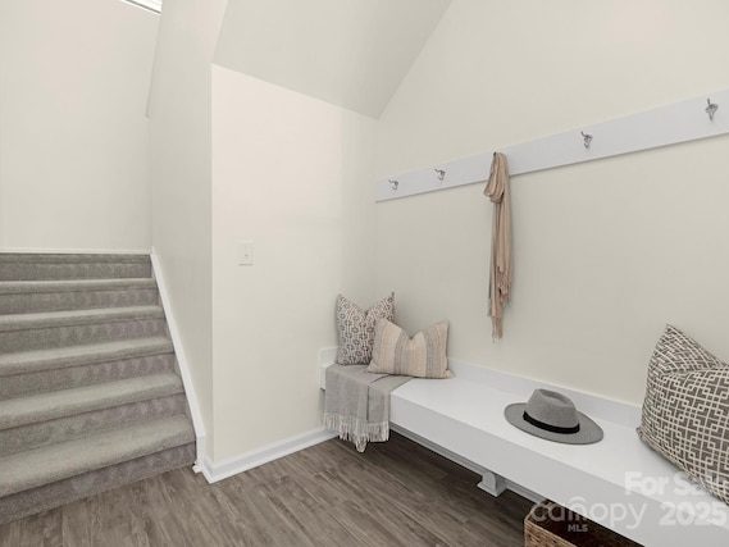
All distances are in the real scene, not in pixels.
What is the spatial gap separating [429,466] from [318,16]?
2468 mm

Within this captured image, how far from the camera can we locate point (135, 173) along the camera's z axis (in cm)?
345

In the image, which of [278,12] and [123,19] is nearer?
[278,12]

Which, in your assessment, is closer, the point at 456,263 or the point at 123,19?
the point at 456,263

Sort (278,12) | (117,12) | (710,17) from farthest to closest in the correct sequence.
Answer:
(117,12), (278,12), (710,17)

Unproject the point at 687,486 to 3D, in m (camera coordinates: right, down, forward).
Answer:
(0.96, 0.63, 1.16)

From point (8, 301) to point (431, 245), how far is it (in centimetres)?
264

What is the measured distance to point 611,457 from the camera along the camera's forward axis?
1.32 m

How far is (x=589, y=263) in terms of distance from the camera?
168cm

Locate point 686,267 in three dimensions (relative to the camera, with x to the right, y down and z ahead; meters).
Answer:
(1.18, -0.02, 1.44)

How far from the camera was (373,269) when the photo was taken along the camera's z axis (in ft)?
8.77

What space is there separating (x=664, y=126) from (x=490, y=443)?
4.53 ft

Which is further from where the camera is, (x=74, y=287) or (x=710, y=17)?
(x=74, y=287)

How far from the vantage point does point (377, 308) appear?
238cm

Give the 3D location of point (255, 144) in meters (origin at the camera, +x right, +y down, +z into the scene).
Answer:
(-0.60, -0.70, 2.01)

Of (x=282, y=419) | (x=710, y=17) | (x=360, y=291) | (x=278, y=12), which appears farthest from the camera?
(x=360, y=291)

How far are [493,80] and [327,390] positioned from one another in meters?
1.95

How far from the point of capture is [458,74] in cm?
215

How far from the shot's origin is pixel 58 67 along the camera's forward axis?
3031 mm

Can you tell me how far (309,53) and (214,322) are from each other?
1538 mm

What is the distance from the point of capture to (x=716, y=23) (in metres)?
1.38

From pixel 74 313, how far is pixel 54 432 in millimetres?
788

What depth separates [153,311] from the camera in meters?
2.50
